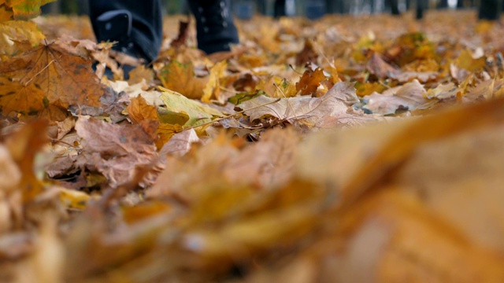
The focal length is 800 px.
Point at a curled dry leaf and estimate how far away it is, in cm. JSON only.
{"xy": [183, 79], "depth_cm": 114.6}
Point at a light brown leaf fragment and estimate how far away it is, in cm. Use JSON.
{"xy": [303, 105], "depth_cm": 96.1}
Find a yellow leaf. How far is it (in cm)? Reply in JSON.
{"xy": [214, 82], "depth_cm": 113.2}
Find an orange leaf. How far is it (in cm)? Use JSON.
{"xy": [27, 156], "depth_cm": 64.6}
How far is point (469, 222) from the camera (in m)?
0.589
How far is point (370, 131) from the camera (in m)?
0.593
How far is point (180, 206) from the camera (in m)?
0.609
